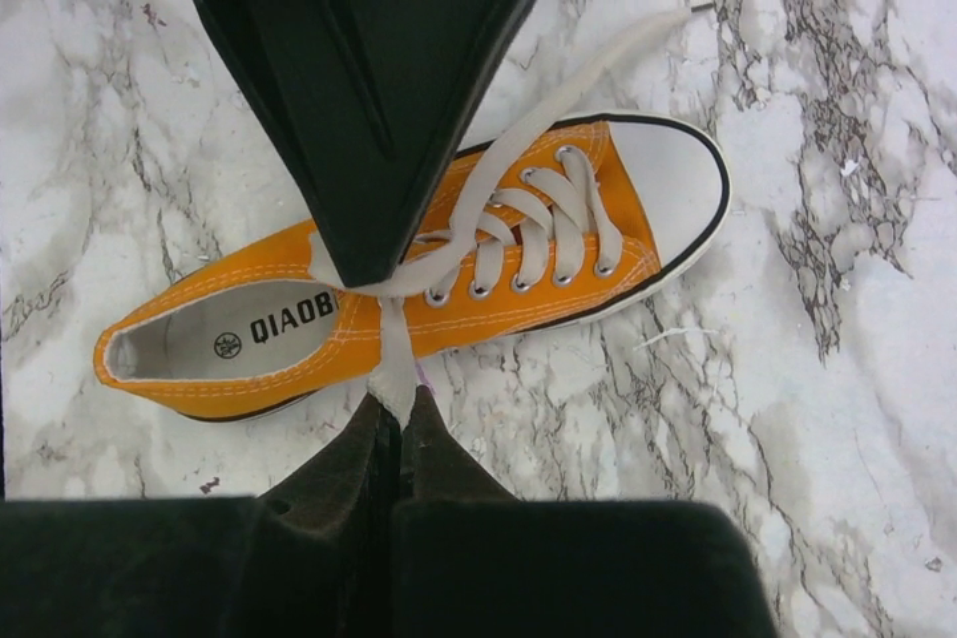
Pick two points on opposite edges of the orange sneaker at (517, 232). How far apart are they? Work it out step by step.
Physical size ≈ 22.6 cm
Opposite edges: (181, 413), (702, 133)
Size in pixels = √((702 - 181)² + (413 - 133)²) = 591 px
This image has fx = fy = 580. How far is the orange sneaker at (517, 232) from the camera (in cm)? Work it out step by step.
Depth = focal length × physical size / size in pixels = 580 × 22.6 / 591 = 22.2 cm
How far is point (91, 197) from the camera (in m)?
0.27
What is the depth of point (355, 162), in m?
0.13
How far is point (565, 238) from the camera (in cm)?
21.3
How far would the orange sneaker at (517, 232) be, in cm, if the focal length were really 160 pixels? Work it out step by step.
Depth = focal length × physical size / size in pixels = 160 × 22.6 / 591 = 6.1 cm
